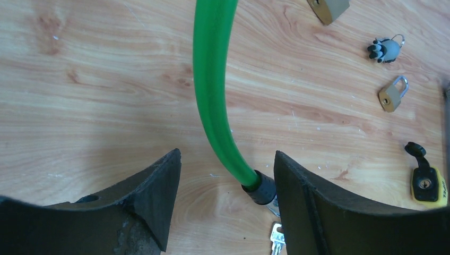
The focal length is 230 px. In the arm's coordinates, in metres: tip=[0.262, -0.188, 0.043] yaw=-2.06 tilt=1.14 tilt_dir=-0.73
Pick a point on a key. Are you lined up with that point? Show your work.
Key: at (277, 236)
Spot straight below the gripper: (206, 159)
Error right in the picture ≈ 0.068 m
Error up in the picture ≈ -0.064 m
Picture right, in the arm's axes = (cos(yaw), sin(yaw)) = (cos(-2.06), sin(-2.06)) = (-0.470, -0.883)
Picture up, in the arm's axes = (-sin(yaw), cos(yaw)) = (0.883, -0.470)
Move = error right × picture right + error up × picture up = 0.068 × (-0.470, -0.883) + (-0.064) × (0.883, -0.470) = (-0.088, -0.030) m
Target = tip + move = (0.262, -0.188) + (-0.088, -0.030) = (0.174, -0.218) m
Distance to move = √((-0.088)² + (-0.030)²) = 0.093 m
Lined up (within 0.02 m)? 0.093 ≥ 0.02, so no
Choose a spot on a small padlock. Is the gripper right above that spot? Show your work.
Small padlock: at (389, 95)
Spot straight below the gripper: (206, 159)
Error right in the picture ≈ 0.238 m
Error up in the picture ≈ 0.087 m
Picture right, in the arm's axes = (cos(yaw), sin(yaw)) = (cos(-2.06), sin(-2.06)) = (-0.470, -0.883)
Picture up, in the arm's axes = (-sin(yaw), cos(yaw)) = (0.883, -0.470)
Move = error right × picture right + error up × picture up = 0.238 × (-0.470, -0.883) + 0.087 × (0.883, -0.470) = (-0.035, -0.251) m
Target = tip + move = (0.262, -0.188) + (-0.035, -0.251) = (0.227, -0.439) m
Distance to move = √((-0.035)² + (-0.251)²) = 0.253 m
Lined up (within 0.02 m)? 0.253 ≥ 0.02, so no
